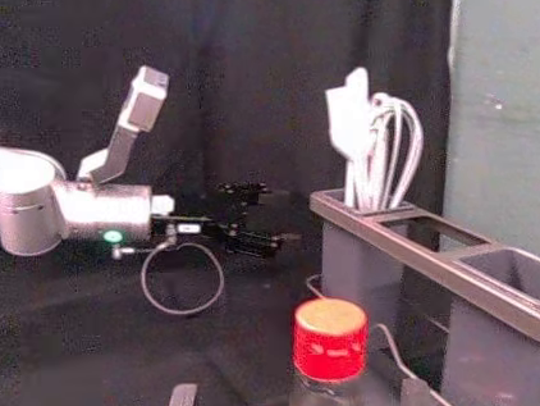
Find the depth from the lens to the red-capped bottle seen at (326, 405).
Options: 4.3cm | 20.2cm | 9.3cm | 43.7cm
20.2cm

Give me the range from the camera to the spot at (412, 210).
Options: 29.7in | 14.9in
14.9in

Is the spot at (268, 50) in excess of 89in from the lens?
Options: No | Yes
No

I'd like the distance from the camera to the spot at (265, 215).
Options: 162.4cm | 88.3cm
88.3cm

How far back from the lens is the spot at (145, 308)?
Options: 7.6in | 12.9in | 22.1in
22.1in

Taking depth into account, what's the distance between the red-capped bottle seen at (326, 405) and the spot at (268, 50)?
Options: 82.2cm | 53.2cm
82.2cm

